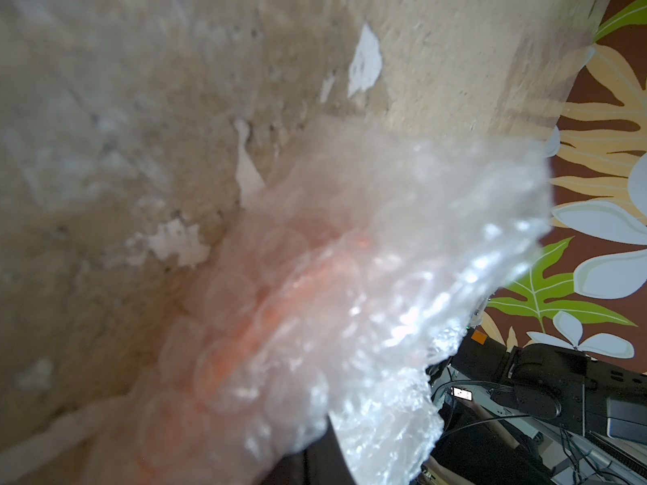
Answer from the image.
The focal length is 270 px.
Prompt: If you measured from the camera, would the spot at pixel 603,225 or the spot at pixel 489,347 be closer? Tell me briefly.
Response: Looks like the spot at pixel 489,347.

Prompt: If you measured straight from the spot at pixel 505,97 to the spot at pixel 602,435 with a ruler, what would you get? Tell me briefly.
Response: 35.2 cm or so.

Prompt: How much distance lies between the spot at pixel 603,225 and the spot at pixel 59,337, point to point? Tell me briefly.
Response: Looks like 72.4 cm.

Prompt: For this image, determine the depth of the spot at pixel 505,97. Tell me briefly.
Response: Depth: 17.9 cm.

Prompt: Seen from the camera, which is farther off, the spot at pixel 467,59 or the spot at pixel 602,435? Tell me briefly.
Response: Probably the spot at pixel 602,435.

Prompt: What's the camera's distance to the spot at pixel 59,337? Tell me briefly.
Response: Estimated at 4.2 cm.

